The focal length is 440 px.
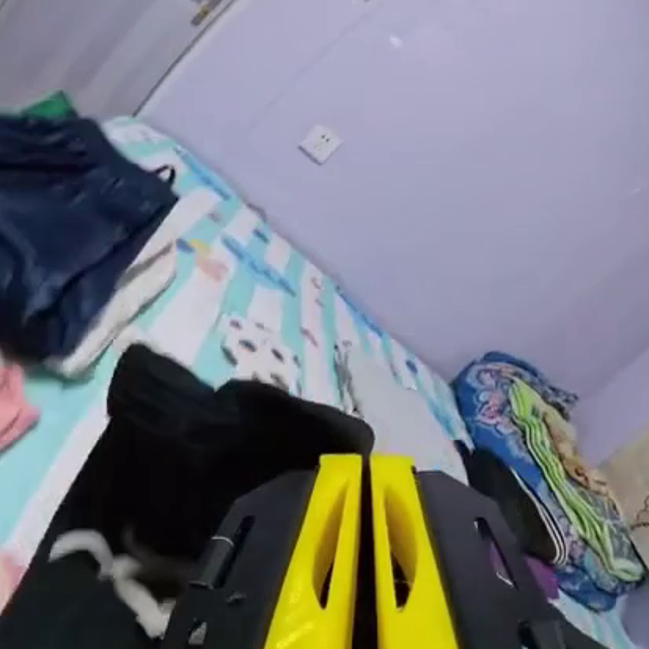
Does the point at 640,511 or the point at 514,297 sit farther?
the point at 514,297

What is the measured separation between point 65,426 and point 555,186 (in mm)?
1825

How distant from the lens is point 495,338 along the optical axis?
1.86m

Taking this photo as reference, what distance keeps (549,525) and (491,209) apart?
1.19 meters

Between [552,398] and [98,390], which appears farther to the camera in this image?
[552,398]

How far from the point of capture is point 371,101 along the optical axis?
1517 mm

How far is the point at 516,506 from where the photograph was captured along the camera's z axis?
38.35 inches

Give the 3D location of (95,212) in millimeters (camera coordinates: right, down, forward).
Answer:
(-269, -144, 497)

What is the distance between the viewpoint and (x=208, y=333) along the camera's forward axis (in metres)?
0.72

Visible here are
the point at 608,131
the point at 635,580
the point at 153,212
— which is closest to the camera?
the point at 153,212

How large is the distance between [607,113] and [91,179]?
183.1 cm

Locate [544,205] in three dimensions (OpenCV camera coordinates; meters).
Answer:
(0.856, -0.521, 1.658)

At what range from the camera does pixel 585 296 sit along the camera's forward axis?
1804 millimetres

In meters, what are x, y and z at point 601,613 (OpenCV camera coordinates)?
(1.021, 0.998, 1.165)

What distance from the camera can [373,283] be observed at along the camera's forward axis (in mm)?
1758

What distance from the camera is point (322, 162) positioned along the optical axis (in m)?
1.59

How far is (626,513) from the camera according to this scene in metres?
1.40

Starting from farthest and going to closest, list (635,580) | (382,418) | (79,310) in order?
1. (635,580)
2. (382,418)
3. (79,310)

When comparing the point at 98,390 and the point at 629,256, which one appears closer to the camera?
the point at 98,390

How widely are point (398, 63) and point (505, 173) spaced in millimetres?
564

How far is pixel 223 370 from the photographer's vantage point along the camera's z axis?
0.67 meters

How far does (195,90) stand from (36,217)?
51.54 inches

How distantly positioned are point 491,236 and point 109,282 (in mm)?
1547
